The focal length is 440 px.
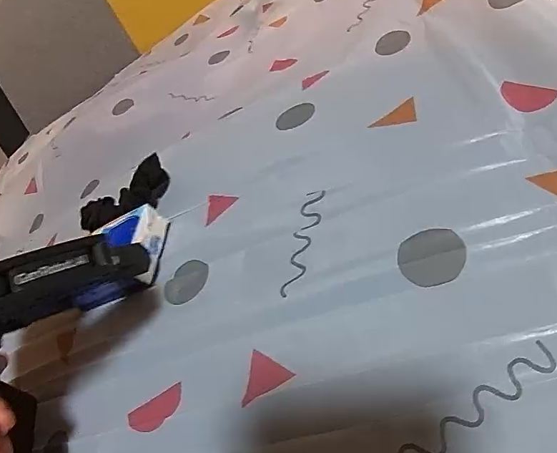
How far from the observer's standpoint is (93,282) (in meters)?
0.19

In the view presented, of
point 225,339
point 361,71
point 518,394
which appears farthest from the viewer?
point 361,71

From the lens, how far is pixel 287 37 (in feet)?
1.47

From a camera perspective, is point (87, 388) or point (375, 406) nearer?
point (375, 406)

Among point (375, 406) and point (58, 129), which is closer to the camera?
point (375, 406)

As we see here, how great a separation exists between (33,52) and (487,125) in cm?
98.6

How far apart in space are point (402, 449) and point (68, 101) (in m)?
1.02

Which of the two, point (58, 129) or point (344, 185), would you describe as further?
point (58, 129)

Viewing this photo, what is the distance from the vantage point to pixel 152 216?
288 mm

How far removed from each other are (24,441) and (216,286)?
169 mm

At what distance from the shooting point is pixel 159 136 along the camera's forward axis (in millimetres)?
471

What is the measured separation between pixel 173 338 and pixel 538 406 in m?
0.18

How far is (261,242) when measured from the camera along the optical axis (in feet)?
0.79

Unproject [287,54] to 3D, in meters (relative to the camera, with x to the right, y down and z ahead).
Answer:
(0.002, -0.177, 0.424)

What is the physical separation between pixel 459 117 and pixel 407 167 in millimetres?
47

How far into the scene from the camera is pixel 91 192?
48.8 cm

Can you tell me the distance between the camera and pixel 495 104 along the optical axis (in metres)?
0.23

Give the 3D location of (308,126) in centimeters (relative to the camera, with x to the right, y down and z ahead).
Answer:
(1.8, -6.9, 29.7)

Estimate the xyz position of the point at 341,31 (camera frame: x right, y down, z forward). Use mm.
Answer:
(49, -184, 380)

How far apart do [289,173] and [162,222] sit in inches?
3.67

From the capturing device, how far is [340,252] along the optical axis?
0.688 ft

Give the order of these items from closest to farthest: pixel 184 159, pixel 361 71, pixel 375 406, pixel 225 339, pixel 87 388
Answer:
pixel 375 406
pixel 225 339
pixel 87 388
pixel 361 71
pixel 184 159

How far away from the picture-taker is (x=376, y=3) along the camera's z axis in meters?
0.37
